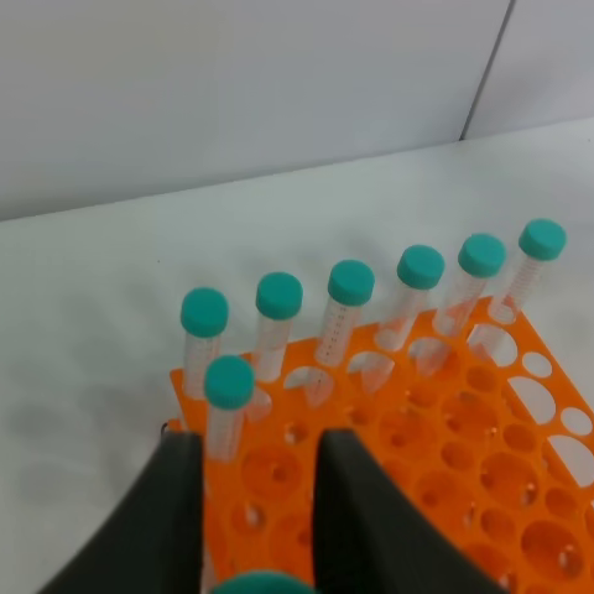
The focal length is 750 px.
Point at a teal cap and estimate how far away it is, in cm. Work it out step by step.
Position in the image: (543, 240)
Endpoints: (534, 257), (552, 221)
Apparent span = √((552 - 534)² + (257 - 221)²) = 40 px
Physical span ≈ 2.2 cm
Distance = focal length · physical span / apparent span = 750 · 2.2 / 40 = 41.3 cm
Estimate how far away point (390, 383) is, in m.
0.404
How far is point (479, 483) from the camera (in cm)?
37.6
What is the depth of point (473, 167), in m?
0.598
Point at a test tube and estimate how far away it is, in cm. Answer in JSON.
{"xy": [204, 308], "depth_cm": 32.6}
